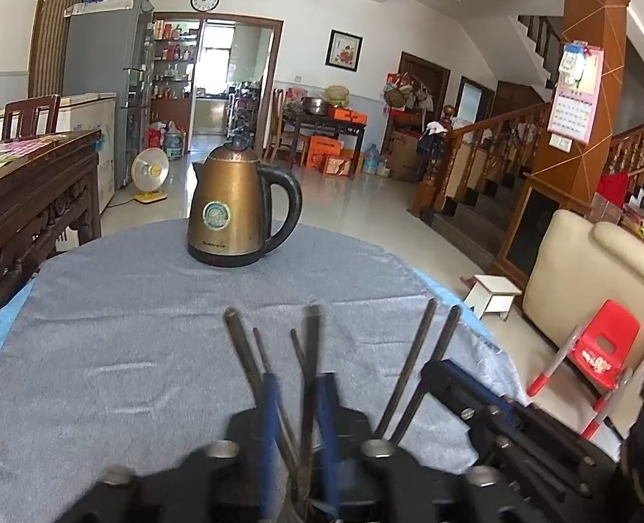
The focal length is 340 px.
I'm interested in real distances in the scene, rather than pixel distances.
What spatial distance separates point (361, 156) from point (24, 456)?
5152mm

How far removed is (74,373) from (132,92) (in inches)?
119.10

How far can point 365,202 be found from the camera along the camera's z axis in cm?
358.0

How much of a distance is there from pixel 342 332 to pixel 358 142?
4.118 metres

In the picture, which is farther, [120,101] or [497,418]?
[120,101]

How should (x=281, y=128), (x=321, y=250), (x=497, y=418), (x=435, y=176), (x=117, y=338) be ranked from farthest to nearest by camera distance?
(x=281, y=128), (x=435, y=176), (x=321, y=250), (x=117, y=338), (x=497, y=418)

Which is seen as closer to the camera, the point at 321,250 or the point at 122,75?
the point at 321,250

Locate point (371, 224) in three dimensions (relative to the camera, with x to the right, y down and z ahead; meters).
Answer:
(0.434, -0.322, 2.950)

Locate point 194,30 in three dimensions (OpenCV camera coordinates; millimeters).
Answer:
(-1611, -3191, 3620)

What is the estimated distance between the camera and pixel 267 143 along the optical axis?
4.611m

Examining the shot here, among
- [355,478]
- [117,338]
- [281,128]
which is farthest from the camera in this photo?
[281,128]

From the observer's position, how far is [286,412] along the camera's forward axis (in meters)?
0.359

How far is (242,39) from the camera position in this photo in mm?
3983

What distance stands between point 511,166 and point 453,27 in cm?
296.1

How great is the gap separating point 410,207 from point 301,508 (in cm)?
369.0

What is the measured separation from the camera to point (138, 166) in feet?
7.609

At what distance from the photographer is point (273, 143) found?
4.539 m

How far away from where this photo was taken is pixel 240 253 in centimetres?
62.4

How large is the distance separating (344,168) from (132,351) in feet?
14.134

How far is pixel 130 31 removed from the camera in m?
2.013

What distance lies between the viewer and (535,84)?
4281 millimetres

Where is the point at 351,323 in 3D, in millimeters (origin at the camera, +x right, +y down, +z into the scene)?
(48, 100, 544)

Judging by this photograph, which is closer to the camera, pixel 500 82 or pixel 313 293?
pixel 313 293
